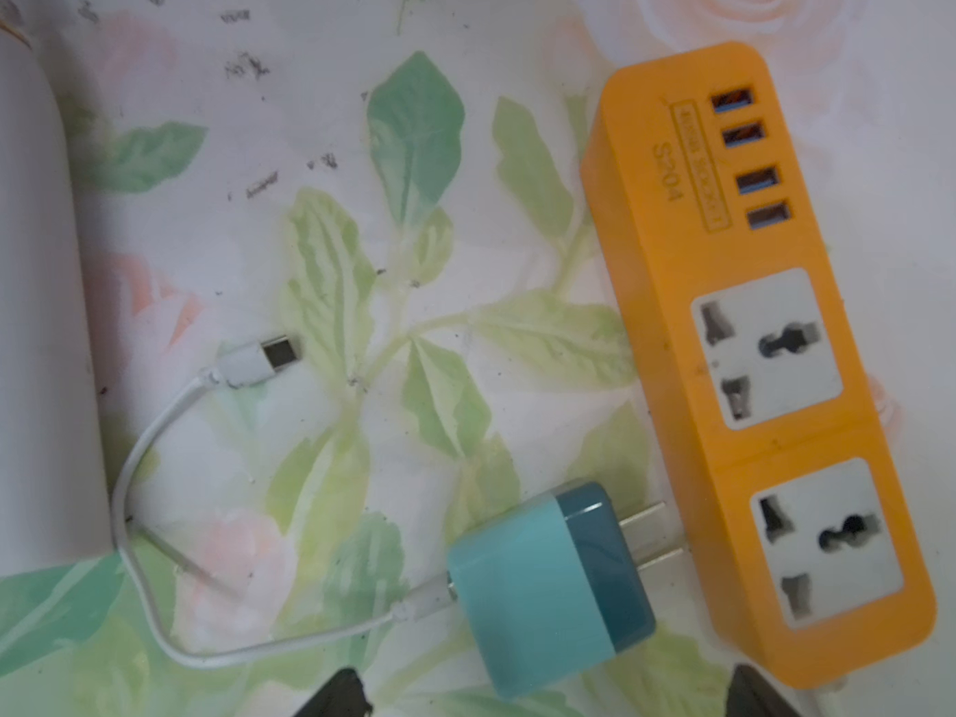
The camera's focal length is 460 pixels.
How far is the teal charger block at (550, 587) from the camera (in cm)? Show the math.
Physical size: about 4.3 cm
Endpoints: (469, 620), (629, 555)
Size in the image = sqrt((629 - 469)^2 + (620 - 555)^2) = 173 px
Distance = focal length * physical size / size in the image = 460 * 4.3 / 173 = 11.4 cm
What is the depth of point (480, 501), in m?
0.14
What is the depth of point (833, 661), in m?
0.11
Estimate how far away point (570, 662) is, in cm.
11.6
